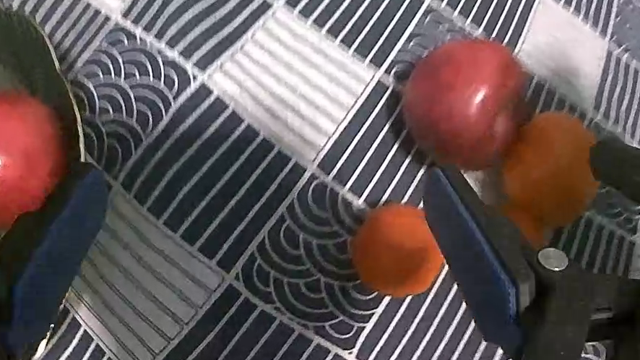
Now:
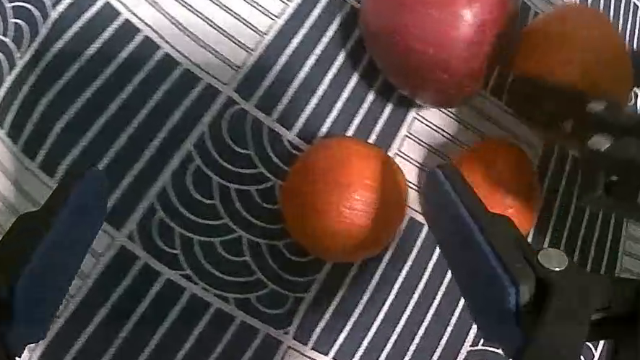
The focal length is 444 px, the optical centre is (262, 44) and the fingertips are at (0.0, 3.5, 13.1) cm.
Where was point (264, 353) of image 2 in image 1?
out of view
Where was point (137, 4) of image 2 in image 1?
[241, 98]
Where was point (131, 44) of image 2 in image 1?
[236, 130]
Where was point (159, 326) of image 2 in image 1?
[253, 347]
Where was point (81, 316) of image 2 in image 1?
[192, 339]
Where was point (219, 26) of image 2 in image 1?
[304, 116]
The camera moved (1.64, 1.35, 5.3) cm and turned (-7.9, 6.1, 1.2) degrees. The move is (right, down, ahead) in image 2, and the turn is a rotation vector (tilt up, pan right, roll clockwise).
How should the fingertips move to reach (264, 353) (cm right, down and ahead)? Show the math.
Same point in image 1: out of view, so can't triangulate
Depth: about 13.4 cm
Right of the camera: about 0.1 cm
Down from the camera: about 11.3 cm
Offset = (right, down, depth) - fingertips = (0.1, 11.3, 13.4) - (0.0, 3.5, 13.1) = (0.1, 7.8, 0.3) cm
Between the fingers? no
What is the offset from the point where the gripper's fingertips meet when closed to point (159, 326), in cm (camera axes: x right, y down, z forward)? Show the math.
Same point in image 1: (253, 347)
Lens distortion: too large to triangulate
Depth: about 13.1 cm
Right of the camera: about -3.7 cm
Down from the camera: about 10.0 cm
Offset = (right, down, depth) - fingertips = (-3.7, 10.0, 13.1) - (0.0, 3.5, 13.1) = (-3.7, 6.5, 0.0) cm
Between the fingers? no
